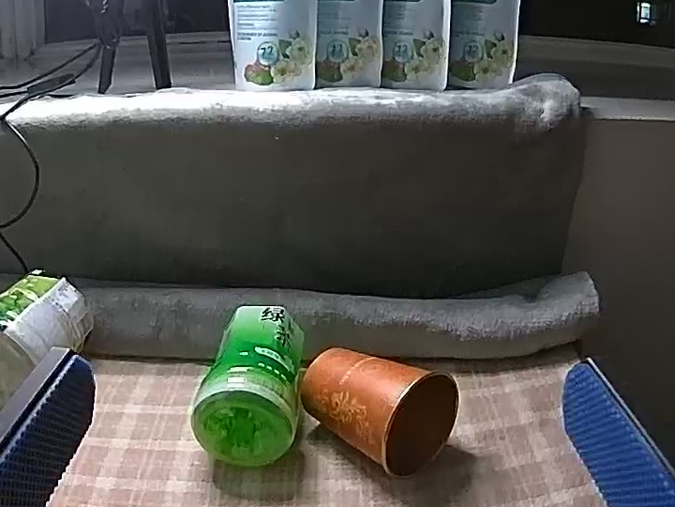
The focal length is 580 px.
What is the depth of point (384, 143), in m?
0.445
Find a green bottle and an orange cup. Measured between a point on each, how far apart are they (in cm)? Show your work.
Green bottle: at (245, 412), depth ≈ 32.1 cm
Orange cup: at (416, 421), depth ≈ 35.3 cm
Gap in the image plane ≈ 10.8 cm
Depth gap = 35.3 - 32.1 = 3.2 cm
Total distance = sqrt(gap in the image plane^2 + depth gap^2) = sqrt(10.8^2 + 3.2^2) = 11.3 cm
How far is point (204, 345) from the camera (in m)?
0.441
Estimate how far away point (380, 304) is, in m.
0.436
